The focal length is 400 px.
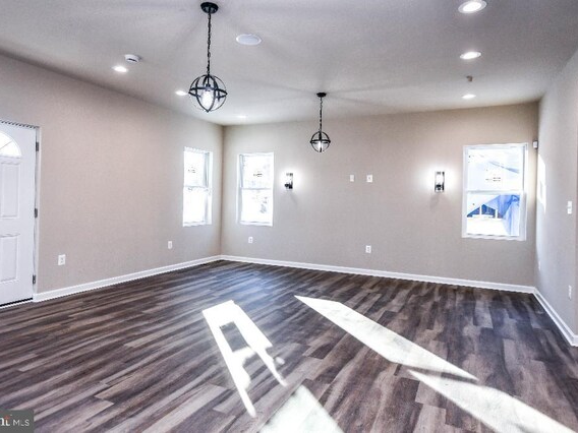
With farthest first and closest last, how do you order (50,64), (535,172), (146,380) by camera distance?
(535,172)
(50,64)
(146,380)

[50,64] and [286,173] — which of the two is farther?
[286,173]

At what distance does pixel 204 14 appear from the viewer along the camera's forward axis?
10.8ft

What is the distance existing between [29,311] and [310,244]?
14.9 ft

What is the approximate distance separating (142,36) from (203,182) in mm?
4222

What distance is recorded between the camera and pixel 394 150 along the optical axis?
6.72 meters

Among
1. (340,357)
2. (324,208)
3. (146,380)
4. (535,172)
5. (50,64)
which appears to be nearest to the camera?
(146,380)

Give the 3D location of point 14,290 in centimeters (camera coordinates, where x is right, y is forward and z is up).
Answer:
(-318, 459, -85)

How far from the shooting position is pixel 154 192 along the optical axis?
6.46 metres

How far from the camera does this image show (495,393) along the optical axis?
8.77 ft

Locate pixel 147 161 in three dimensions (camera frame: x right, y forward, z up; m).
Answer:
(-2.26, 6.30, 0.88)

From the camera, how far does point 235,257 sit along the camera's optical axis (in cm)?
815

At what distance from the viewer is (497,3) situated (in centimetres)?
301

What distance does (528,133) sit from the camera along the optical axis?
19.2 feet

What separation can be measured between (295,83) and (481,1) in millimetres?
2580

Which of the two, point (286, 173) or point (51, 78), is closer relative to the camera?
point (51, 78)

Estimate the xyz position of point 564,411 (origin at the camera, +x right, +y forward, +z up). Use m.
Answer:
(1.71, 2.46, -1.21)

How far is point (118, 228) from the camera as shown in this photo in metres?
5.85

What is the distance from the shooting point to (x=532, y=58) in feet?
13.4

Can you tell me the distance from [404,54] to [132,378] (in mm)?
3838

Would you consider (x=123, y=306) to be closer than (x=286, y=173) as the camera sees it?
Yes

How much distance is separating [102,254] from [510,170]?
6180 mm

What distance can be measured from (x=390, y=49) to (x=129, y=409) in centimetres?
378
